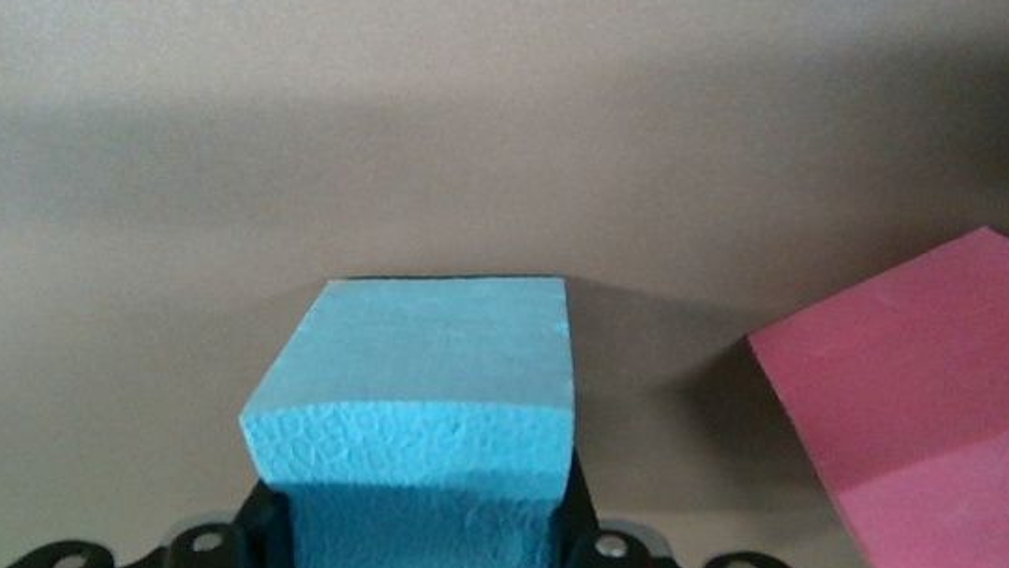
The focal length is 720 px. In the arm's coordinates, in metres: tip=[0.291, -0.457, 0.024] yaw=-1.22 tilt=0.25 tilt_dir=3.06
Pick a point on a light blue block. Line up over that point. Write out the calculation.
Light blue block: at (412, 418)
Spot straight below the gripper: (427, 504)
Offset right in the image ≈ 0.005 m (measured parallel to the ground, though from here the point appears left of the landing spot)
Offset up in the image ≈ 0.042 m
Image right, in the arm's axes = (cos(yaw), sin(yaw)) = (cos(-1.22), sin(-1.22)) = (0.344, -0.939)
Image up, in the arm's axes = (-sin(yaw), cos(yaw)) = (0.939, 0.344)
Move = offset right × image right + offset up × image up = 0.005 × (0.344, -0.939) + 0.042 × (0.939, 0.344) = (0.041, 0.010) m
New position = tip + move = (0.291, -0.457) + (0.041, 0.010) = (0.332, -0.447) m
Distance to move = √(0.041² + 0.010²) = 0.042 m
Lined up before the move (within 0.02 m)? 0.042 ≥ 0.02, so no
